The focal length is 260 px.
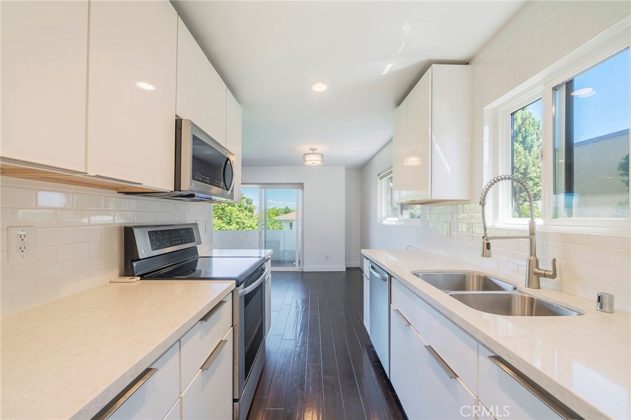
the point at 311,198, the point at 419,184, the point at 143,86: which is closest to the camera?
the point at 143,86

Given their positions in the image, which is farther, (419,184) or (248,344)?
(419,184)

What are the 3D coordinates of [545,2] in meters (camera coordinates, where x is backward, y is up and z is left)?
(-1.33, 1.05, -1.16)

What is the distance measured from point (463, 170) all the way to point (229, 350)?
1931mm

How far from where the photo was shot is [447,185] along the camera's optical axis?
1.94 m

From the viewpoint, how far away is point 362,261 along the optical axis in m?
6.14

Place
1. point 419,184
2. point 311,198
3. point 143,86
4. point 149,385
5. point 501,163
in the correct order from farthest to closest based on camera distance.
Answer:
point 311,198 → point 419,184 → point 501,163 → point 143,86 → point 149,385

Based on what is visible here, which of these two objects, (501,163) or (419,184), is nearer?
(501,163)

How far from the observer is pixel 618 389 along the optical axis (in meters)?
0.55

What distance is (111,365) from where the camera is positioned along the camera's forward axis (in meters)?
0.59

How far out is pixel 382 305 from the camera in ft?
6.47

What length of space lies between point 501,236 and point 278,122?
8.65ft

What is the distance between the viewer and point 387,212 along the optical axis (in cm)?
477

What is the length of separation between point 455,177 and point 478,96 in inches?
22.9

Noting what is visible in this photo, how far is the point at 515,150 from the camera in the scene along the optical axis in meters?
1.70

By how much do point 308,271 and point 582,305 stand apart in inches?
199

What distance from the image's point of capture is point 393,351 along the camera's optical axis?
1.74 meters

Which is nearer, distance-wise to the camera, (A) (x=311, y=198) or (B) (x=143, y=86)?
(B) (x=143, y=86)

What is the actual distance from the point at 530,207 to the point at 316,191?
472 cm

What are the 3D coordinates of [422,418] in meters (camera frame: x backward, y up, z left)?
(-1.27, -1.01, -0.52)

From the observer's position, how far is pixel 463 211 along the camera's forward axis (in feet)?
6.66

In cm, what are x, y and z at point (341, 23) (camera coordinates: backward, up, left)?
(-154, 109, -15)

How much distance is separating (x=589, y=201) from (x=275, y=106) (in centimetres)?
249
